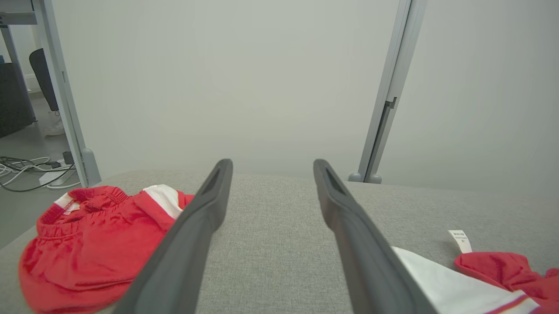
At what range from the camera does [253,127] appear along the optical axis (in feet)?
2.236

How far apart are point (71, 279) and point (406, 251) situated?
1.139 ft

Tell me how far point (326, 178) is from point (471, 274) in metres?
0.248

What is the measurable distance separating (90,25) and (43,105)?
2.103 m

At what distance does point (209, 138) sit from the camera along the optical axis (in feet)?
2.307

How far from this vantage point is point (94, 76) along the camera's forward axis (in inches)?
25.21

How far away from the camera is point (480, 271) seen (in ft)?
0.706

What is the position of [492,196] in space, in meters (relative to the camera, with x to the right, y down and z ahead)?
(0.446, 0.095, 0.433)

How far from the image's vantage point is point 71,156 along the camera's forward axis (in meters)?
1.041

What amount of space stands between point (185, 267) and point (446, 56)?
769mm

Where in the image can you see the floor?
(23, 209)

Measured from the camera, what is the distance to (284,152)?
0.711 m

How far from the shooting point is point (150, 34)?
0.588 metres

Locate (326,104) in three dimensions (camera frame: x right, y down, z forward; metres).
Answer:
(0.140, -0.140, 0.644)

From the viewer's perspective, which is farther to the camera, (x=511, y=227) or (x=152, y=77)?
(x=152, y=77)

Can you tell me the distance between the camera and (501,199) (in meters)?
0.426

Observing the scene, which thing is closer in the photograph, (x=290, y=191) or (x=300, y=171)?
(x=290, y=191)

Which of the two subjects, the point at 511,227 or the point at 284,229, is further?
the point at 511,227
